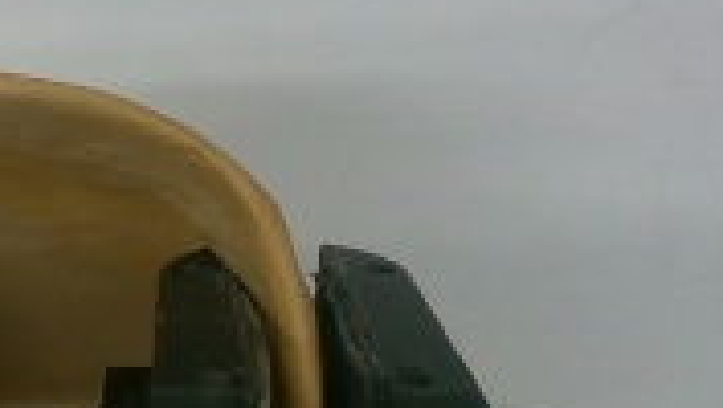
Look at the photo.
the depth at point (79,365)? Around 14.1 cm.
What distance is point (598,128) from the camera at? 16.9 cm from the camera.
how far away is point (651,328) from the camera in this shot That's 15.9 cm.
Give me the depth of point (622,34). 17.5 cm from the camera.
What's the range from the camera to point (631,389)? Estimated at 15.5 cm.
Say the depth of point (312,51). 17.3 cm or so.
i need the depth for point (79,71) Close to 17.0 cm.
